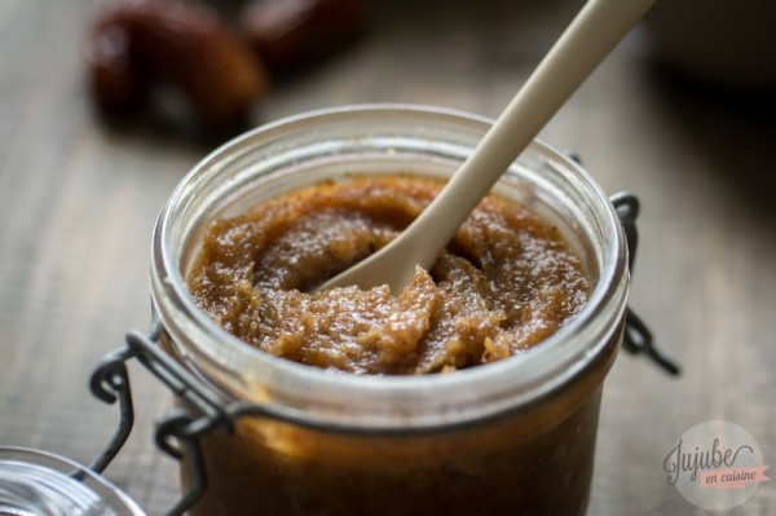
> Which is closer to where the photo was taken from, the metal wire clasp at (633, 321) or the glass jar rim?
glass jar rim
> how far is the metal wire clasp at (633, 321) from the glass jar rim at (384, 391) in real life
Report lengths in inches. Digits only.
3.5
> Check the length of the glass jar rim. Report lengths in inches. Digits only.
3.1
